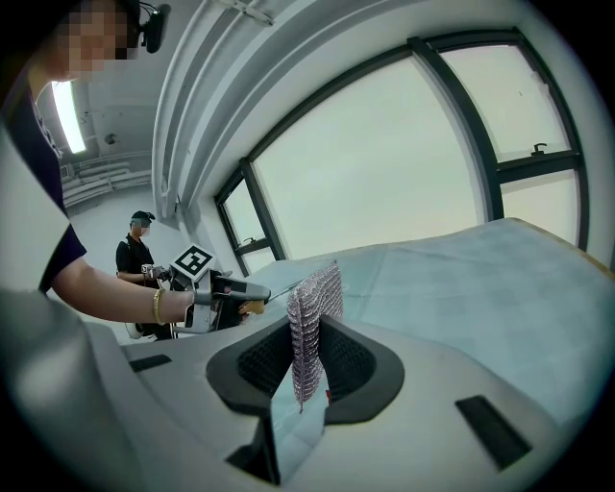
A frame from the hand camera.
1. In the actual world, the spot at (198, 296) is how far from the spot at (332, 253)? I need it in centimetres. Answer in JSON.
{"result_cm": 65.7}
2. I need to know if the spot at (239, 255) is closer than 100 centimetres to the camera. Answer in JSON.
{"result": false}
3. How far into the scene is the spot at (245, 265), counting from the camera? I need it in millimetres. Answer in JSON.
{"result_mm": 2079}
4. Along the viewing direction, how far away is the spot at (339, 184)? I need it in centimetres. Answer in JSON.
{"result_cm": 94.1}
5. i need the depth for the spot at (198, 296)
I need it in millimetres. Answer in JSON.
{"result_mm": 197}
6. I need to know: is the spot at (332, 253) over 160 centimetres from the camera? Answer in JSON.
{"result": false}
